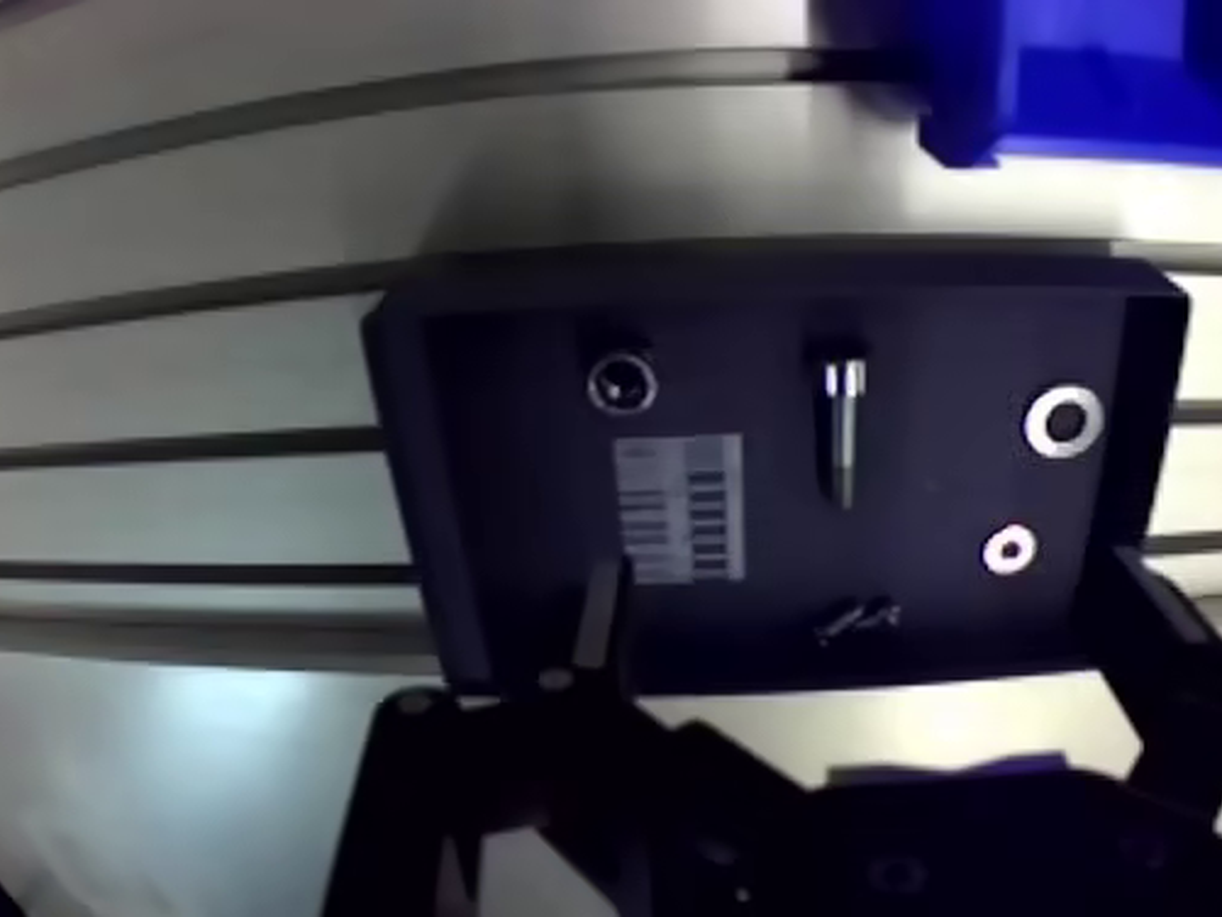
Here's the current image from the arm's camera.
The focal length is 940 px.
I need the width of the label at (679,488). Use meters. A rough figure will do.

0.04

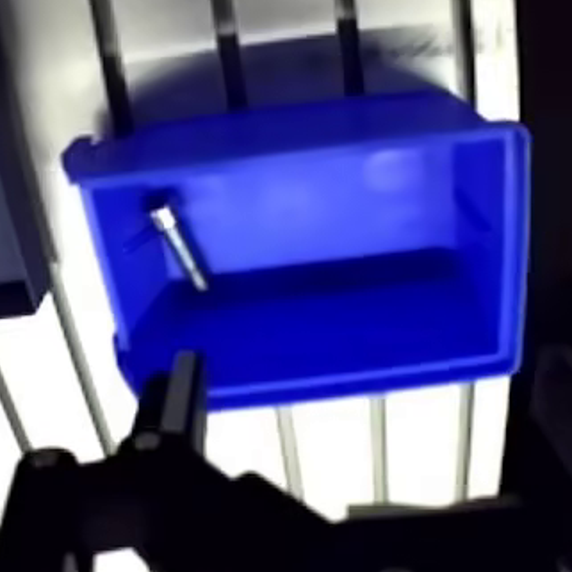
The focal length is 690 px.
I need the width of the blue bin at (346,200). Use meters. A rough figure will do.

0.11

